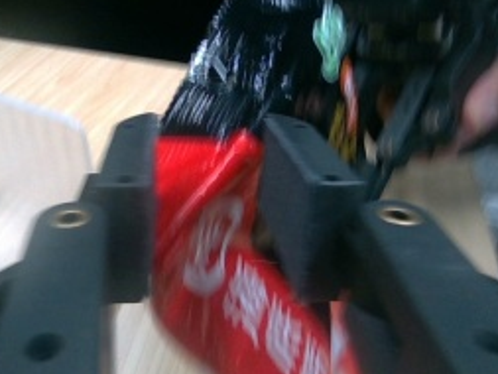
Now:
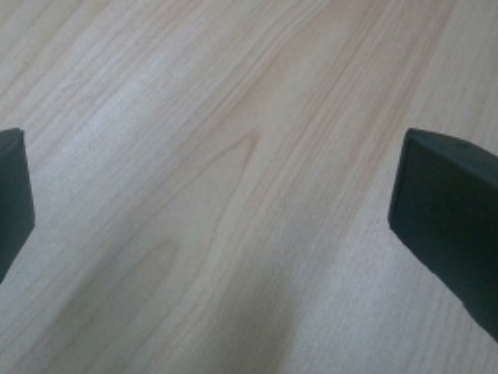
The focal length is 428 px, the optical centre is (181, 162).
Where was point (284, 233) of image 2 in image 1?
out of view
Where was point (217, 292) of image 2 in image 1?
out of view
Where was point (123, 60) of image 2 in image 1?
out of view
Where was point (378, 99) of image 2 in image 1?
out of view
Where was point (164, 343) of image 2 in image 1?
out of view
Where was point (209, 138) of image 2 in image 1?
out of view
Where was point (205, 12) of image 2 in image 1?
out of view
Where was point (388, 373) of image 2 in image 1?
out of view
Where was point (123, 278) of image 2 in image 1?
out of view
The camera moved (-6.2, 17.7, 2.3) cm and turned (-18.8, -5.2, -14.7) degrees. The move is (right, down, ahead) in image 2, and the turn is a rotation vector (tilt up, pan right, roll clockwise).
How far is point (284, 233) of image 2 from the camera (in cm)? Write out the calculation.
Same point in image 1: out of view, so can't triangulate
Estimated depth ≈ 13.2 cm
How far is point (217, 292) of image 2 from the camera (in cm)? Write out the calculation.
Same point in image 1: out of view, so can't triangulate
Estimated depth ≈ 12.0 cm
